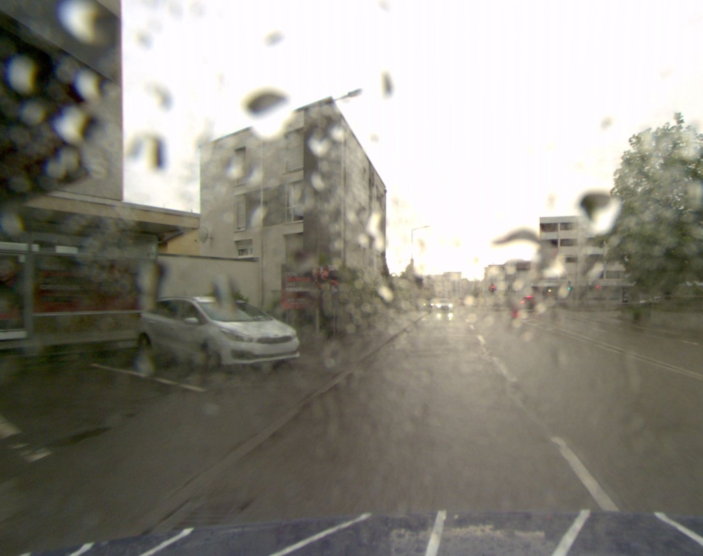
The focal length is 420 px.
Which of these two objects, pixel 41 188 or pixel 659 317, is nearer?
pixel 41 188

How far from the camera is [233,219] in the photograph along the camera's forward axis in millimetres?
29239

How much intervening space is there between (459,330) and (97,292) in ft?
44.3

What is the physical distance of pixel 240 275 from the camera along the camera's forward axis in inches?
1035

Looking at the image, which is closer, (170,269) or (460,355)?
(460,355)

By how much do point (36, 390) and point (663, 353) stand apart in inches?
528

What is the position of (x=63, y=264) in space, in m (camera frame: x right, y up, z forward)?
(-7.32, 0.30, 13.27)

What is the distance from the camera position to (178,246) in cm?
4622

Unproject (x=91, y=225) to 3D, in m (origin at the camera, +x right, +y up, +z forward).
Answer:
(-6.42, 1.32, 12.86)

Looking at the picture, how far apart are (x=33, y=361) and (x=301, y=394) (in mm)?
6531

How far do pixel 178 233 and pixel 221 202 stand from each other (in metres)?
17.2

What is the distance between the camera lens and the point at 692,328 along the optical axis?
54.4 ft

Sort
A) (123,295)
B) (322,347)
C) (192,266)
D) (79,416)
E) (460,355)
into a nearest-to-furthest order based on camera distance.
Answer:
(79,416)
(460,355)
(322,347)
(123,295)
(192,266)

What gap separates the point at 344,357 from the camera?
1104 cm

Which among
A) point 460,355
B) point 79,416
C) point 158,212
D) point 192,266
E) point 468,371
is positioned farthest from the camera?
point 192,266

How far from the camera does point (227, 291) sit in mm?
21365

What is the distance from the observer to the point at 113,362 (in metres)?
11.3

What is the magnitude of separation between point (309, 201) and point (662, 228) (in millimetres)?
22424

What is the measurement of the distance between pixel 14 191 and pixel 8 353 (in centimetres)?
695

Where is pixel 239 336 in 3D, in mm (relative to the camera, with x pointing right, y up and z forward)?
(-1995, -1135, 8716)

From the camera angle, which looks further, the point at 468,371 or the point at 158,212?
the point at 158,212

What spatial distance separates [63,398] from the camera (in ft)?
25.0

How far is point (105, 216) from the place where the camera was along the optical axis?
38.4 feet
